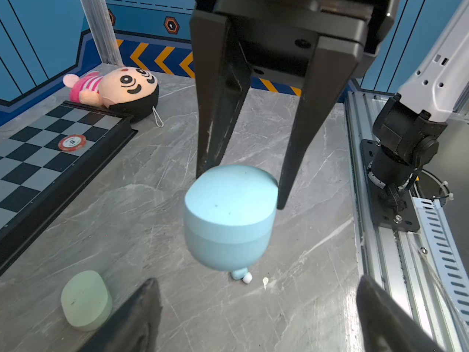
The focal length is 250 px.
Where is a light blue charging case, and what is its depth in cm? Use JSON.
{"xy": [232, 197], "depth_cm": 10.4}
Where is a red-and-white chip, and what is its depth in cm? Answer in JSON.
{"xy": [72, 143], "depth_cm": 42.2}
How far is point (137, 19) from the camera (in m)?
0.707
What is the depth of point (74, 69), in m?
0.686
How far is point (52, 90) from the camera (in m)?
0.635
